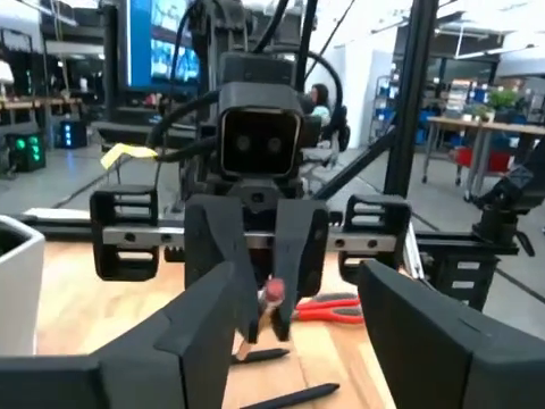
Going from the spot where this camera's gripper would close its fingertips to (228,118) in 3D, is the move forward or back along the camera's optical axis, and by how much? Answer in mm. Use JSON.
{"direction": "forward", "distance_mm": 97}

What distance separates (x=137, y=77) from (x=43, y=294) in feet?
3.067

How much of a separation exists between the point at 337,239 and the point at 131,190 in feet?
0.408

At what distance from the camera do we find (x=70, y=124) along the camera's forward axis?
5319 mm

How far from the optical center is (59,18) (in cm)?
485.2

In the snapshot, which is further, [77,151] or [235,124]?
[77,151]

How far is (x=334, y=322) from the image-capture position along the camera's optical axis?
1.555 feet

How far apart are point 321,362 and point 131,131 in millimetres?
1081

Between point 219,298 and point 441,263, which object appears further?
point 441,263

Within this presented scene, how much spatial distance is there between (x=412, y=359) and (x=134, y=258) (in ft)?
0.595

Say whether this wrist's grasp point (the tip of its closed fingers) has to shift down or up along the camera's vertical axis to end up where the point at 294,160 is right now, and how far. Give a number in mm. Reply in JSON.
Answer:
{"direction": "up", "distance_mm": 47}

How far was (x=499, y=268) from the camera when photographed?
274.5 cm

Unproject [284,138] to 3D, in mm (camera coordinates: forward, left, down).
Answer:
(218, -7, -39)

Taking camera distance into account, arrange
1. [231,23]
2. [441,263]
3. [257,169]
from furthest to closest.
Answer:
[441,263] > [231,23] > [257,169]

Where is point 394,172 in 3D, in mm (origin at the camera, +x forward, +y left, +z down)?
(686, -224, -60)

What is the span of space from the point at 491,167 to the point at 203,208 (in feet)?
16.173

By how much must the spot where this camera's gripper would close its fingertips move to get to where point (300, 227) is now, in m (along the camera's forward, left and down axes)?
(0.080, -0.008, -0.008)

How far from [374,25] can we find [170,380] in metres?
5.788

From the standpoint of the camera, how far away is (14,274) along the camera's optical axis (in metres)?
0.287

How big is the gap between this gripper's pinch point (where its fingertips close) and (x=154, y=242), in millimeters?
123

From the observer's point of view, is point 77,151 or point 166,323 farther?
point 77,151

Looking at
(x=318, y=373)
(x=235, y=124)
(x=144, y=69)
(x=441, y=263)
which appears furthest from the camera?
(x=144, y=69)

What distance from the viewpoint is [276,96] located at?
0.703ft

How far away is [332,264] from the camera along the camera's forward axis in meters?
0.643

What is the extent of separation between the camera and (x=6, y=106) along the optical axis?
4094mm

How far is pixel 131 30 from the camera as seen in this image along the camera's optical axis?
1.154 m

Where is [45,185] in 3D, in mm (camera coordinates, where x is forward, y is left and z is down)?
(3826, 2421, -200)
